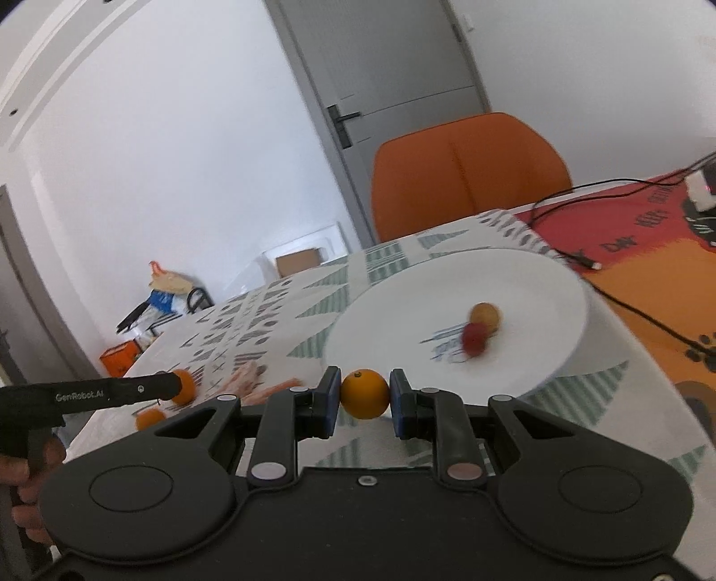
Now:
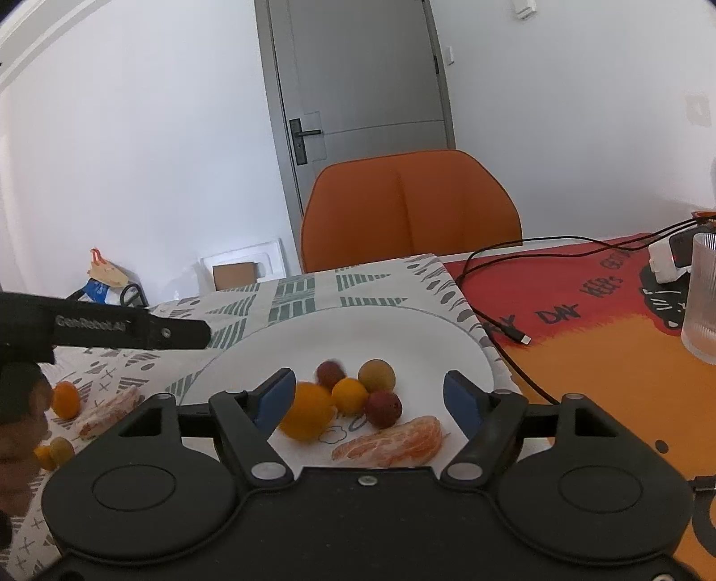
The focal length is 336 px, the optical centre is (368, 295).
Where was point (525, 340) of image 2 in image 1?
[596, 266]
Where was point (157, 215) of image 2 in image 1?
[212, 218]
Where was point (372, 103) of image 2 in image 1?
[403, 79]
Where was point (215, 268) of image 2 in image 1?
[278, 259]
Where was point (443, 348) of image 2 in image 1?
[537, 274]
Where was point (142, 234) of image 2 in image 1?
[199, 239]
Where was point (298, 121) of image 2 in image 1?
[335, 107]
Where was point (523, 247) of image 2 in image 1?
[577, 193]
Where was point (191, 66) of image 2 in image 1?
[216, 73]
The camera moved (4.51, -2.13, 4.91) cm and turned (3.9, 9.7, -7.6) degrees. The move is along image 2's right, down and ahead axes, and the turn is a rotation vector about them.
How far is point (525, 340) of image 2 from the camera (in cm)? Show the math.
Same point in image 1: (596, 266)
Lens distortion: too large to triangulate
Depth ≈ 27.4 cm
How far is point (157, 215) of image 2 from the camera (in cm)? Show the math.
Same point in image 1: (212, 218)
Lens distortion: too large to triangulate
Depth ≈ 155.3 cm
